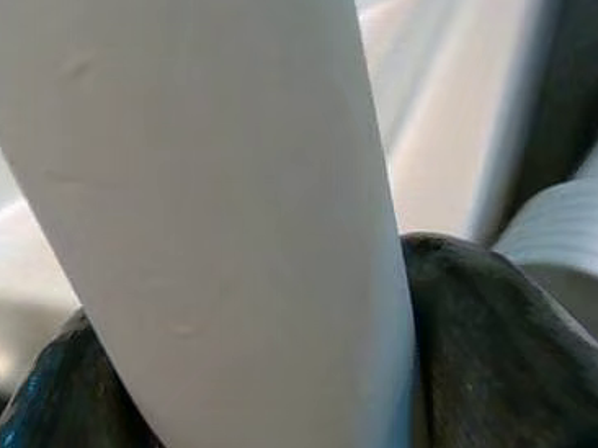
| Euclidean distance point [353, 185] to point [440, 301] (millimetres) | 20 |
| point [361, 206] distance from point [595, 358] (millimetres) | 26 |
| viewer distance to point [247, 229] (millimetres) | 57 |
